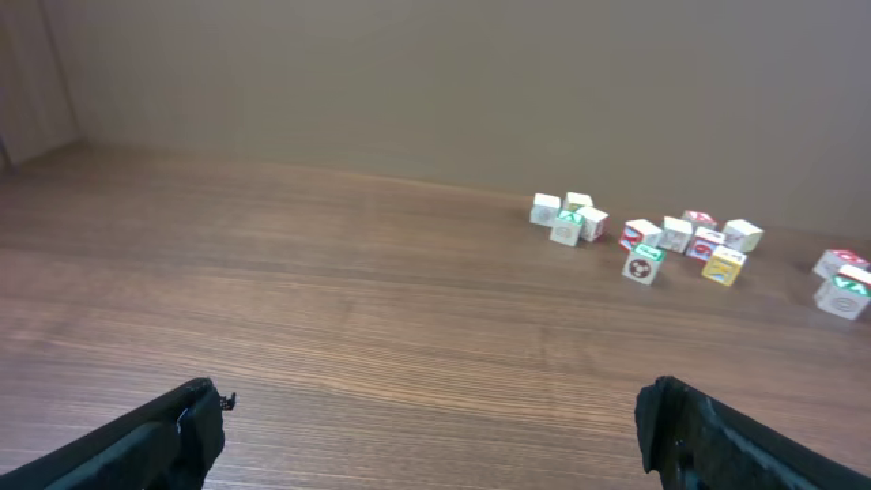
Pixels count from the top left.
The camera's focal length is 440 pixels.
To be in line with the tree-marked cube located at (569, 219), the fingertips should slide fifteen centimetres to the right.
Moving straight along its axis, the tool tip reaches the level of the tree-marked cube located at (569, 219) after forty centimetres.
